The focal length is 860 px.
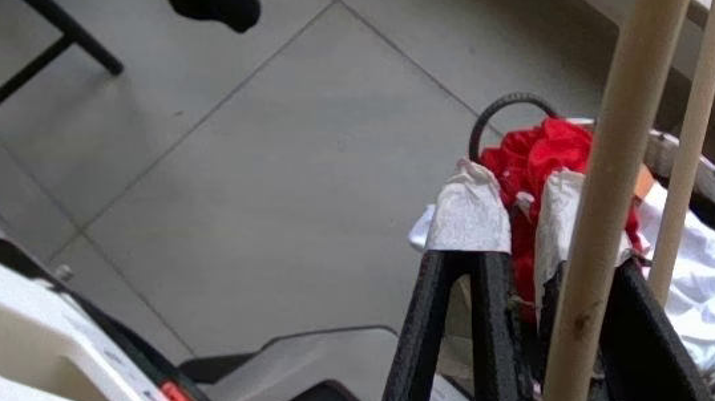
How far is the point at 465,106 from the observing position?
4.758 ft

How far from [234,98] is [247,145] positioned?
9.5cm

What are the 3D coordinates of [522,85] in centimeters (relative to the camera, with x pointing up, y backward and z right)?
(19.3, -144.1, 28.1)

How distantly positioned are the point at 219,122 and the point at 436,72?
1.267ft

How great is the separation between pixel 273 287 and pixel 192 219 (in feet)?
0.63

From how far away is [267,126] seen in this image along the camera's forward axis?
1519 mm

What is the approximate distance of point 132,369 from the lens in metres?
0.43

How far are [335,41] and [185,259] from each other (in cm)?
45.8

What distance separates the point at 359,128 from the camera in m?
1.48

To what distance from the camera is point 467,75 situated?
4.830 feet

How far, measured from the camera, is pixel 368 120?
1.48 metres

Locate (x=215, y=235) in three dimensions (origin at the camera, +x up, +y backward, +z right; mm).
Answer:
(-59, -1471, -229)

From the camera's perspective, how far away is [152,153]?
1.55m

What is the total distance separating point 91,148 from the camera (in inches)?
62.32

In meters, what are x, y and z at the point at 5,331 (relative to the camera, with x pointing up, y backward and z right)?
(-0.052, -0.354, -0.137)

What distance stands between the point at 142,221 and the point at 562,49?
76.8cm

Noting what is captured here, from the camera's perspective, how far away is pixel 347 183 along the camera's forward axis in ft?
4.75

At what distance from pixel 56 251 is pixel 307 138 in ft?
1.53
